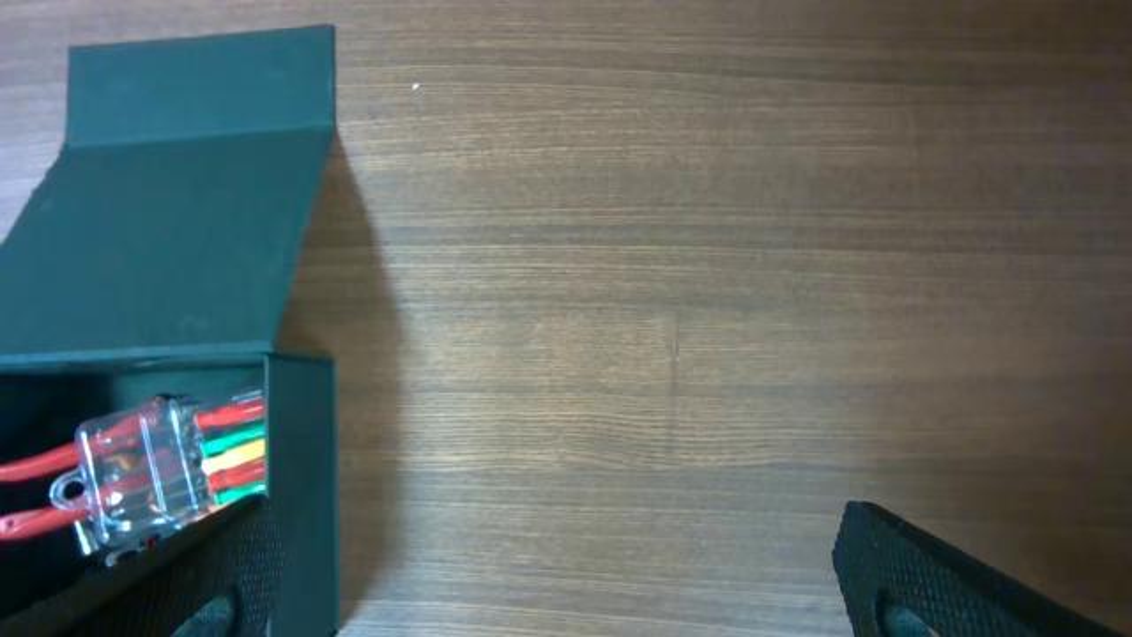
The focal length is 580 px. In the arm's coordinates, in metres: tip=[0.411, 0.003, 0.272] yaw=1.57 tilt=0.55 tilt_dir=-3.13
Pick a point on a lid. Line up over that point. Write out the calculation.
Lid: pixel (151, 246)
Spot straight below the gripper: (566, 423)
Gap right in the picture ≈ -0.259 m
Gap up in the picture ≈ 0.108 m
Picture right, in the arm's axes = (cos(yaw), sin(yaw)) = (cos(1.57), sin(1.57)) = (0.001, 1.000)
Picture up, in the arm's axes = (-sin(yaw), cos(yaw)) = (-1.000, 0.001)
Move = gap right * picture right + gap up * picture up = -0.259 * (0.001, 1.000) + 0.108 * (-1.000, 0.001) = (-0.108, -0.259) m
New position = tip + move = (0.411, 0.003) + (-0.108, -0.259) = (0.303, -0.256) m
Distance to move = sqrt((-0.108)^2 + (-0.259)^2) = 0.281 m
Lined up already (within 0.02 m)? 0.281 >= 0.02, so no
